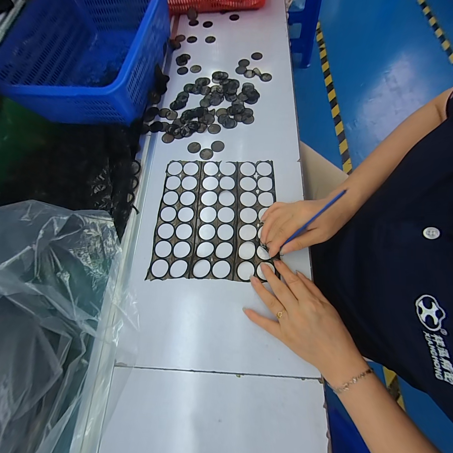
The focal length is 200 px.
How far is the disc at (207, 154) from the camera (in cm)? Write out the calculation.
Edges: (199, 154), (213, 154)
Real size ~ 2.9 cm
Apparent size = 213 - 199 = 14 px
Distance = focal length * real size / apparent size = 200 * 2.9 / 14 = 41.4 cm
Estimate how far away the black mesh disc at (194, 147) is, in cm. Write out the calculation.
Edges: (187, 147), (201, 147)
Real size ~ 2.9 cm
Apparent size = 201 - 187 = 14 px
Distance = focal length * real size / apparent size = 200 * 2.9 / 14 = 41.4 cm
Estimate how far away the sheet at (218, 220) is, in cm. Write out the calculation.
Edges: (160, 200), (275, 199)
Real size ~ 21.0 cm
Apparent size = sqrt((275 - 160)**2 + (200 - 199)**2) = 115 px
Distance = focal length * real size / apparent size = 200 * 21.0 / 115 = 36.5 cm
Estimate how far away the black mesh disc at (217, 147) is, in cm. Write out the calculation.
Edges: (210, 146), (224, 146)
Real size ~ 2.9 cm
Apparent size = 224 - 210 = 14 px
Distance = focal length * real size / apparent size = 200 * 2.9 / 14 = 41.4 cm
